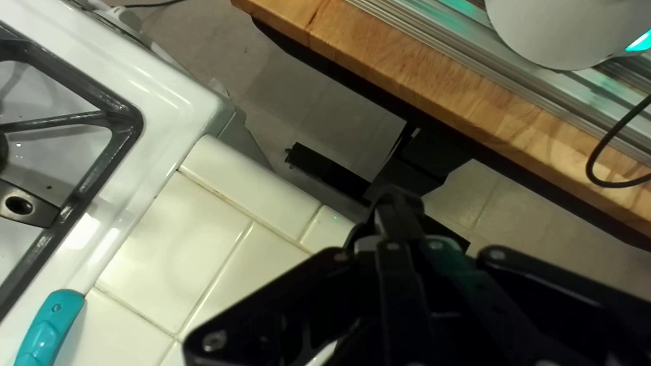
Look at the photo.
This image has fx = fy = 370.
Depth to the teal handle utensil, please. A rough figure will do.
28 cm
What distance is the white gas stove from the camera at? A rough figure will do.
32 cm
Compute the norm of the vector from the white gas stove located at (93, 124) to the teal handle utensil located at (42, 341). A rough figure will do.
17 cm
